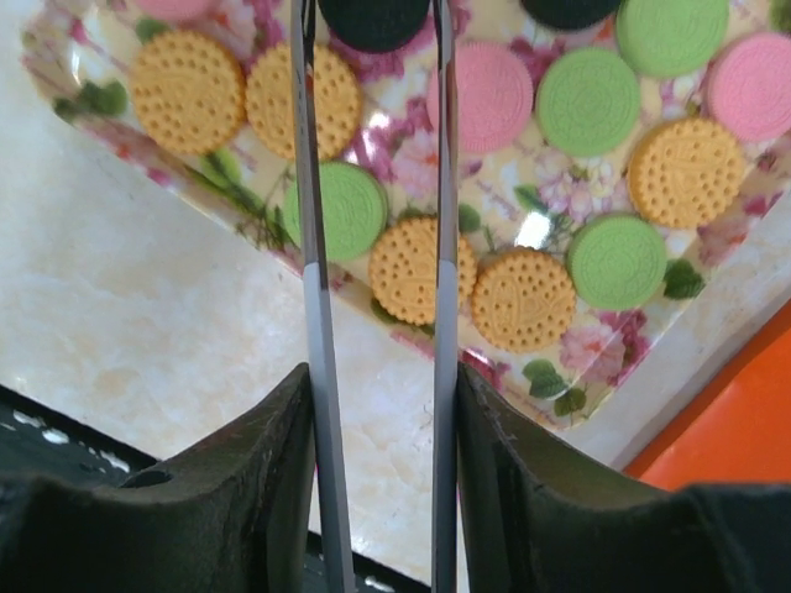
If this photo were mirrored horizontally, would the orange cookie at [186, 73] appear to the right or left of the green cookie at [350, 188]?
right
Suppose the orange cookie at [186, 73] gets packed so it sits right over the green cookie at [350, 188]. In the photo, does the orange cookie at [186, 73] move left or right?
right
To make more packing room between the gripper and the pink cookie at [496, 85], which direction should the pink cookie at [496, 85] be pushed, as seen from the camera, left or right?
right
